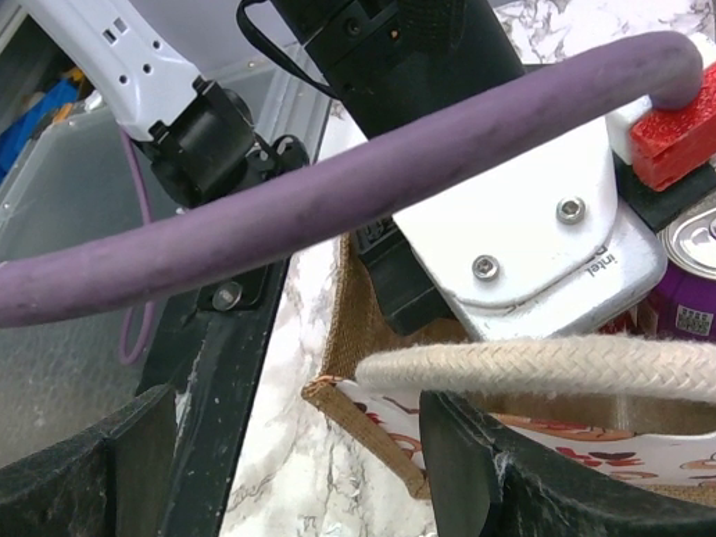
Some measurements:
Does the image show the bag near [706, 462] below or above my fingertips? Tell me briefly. The bag near [706, 462] appears below the fingertips in the image.
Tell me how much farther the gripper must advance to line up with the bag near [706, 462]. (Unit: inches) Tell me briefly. About 0.3 inches.
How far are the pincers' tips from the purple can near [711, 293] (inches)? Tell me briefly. Estimated at 7.0 inches.
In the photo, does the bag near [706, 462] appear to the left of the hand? no
